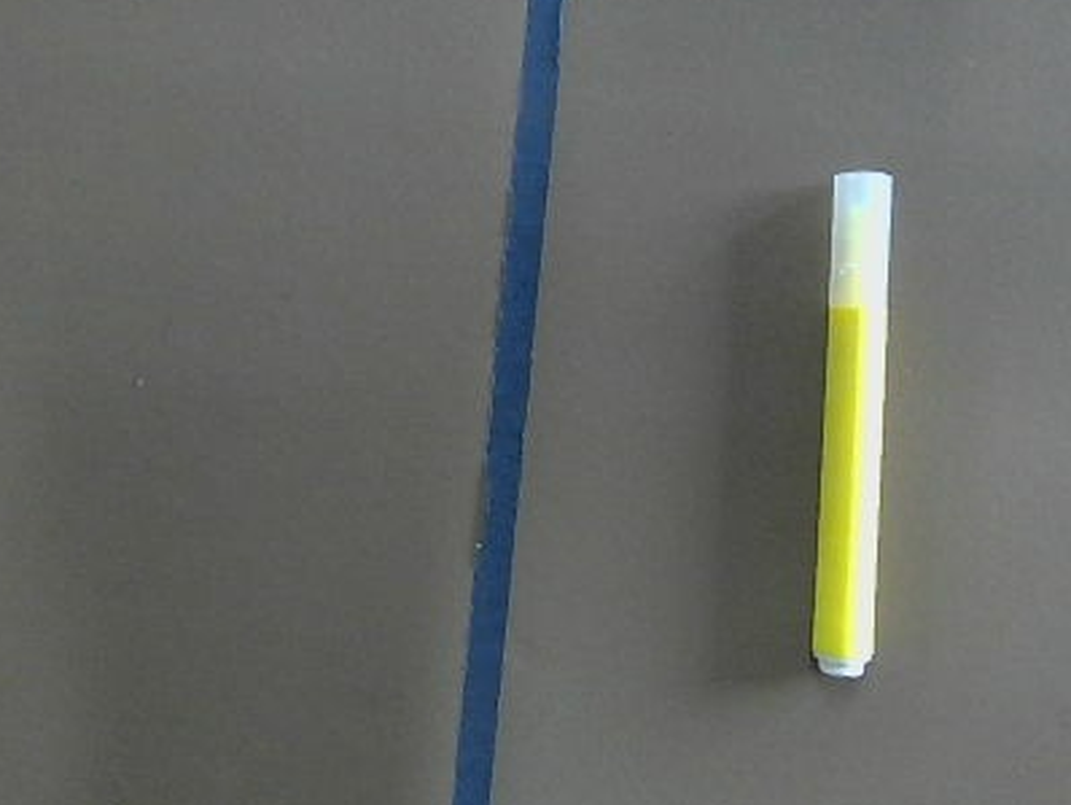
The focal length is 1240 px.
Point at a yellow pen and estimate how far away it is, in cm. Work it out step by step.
Position in the image: (848, 424)
Endpoints: (841, 677), (864, 174)
Size in pixels = sqrt((864 - 841)**2 + (677 - 174)**2) = 504 px
Actual size ~ 13.4 cm
Distance = focal length * actual size / size in pixels = 1240 * 13.4 / 504 = 33.0 cm
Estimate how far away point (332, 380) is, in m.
0.336
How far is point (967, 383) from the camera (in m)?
0.342
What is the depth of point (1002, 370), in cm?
34.2
